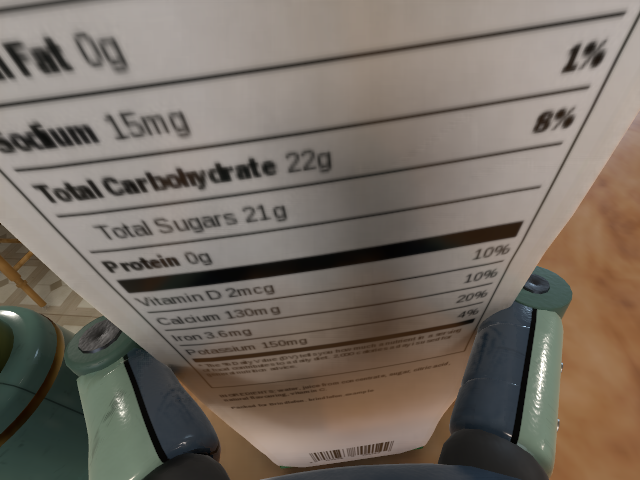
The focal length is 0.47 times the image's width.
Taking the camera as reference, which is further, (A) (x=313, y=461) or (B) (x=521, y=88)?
(A) (x=313, y=461)

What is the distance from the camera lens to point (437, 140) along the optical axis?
0.028m

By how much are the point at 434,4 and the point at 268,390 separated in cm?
6.8

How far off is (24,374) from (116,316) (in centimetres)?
36.6

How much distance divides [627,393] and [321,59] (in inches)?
8.17

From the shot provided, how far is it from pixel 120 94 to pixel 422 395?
0.285 ft

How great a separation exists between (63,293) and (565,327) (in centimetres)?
185.3

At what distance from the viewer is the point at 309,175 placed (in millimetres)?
29

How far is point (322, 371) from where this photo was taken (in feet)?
0.202

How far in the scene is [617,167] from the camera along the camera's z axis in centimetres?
25.9

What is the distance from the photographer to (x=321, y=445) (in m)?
0.108

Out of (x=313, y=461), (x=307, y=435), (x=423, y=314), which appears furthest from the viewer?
(x=313, y=461)

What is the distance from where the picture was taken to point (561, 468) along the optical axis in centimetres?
13.0

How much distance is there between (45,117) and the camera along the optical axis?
0.024 meters

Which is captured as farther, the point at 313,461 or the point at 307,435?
the point at 313,461

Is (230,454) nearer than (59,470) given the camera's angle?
Yes

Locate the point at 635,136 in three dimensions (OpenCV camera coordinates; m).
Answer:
(0.289, -0.095, 0.287)

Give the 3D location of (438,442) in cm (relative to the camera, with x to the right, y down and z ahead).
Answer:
(5.3, 9.1, 14.1)

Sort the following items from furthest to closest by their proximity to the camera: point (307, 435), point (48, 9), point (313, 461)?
point (313, 461), point (307, 435), point (48, 9)

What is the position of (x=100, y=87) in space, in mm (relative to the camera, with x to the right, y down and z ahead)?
(-16, -11, 22)

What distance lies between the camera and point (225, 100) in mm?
24

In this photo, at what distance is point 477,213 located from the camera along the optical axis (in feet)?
0.117

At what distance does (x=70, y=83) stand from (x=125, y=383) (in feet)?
0.146
